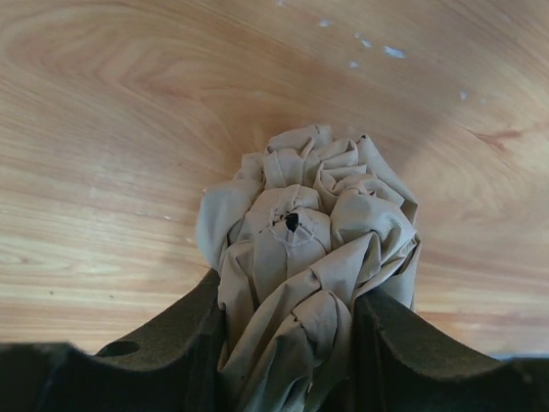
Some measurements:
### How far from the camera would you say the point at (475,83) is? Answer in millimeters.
About 154 mm

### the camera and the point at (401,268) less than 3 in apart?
Nope

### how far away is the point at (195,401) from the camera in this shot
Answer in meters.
About 0.07 m

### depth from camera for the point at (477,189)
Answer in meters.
About 0.21 m

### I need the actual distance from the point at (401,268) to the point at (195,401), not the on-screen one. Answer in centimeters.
About 6 cm

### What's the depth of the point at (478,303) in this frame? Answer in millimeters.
About 318 mm

